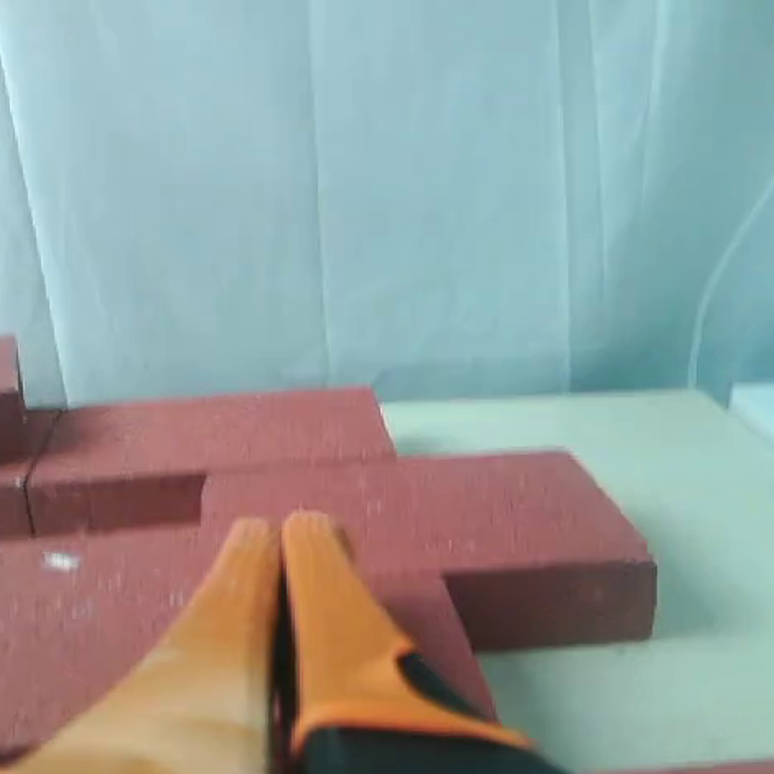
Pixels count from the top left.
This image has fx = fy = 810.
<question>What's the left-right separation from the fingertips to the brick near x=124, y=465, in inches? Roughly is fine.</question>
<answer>left 4 inches</answer>
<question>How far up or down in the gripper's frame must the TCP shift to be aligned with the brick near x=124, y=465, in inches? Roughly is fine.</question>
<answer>down 7 inches</answer>
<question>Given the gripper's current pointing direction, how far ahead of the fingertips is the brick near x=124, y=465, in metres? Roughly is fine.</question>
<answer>approx. 0.38 metres</answer>
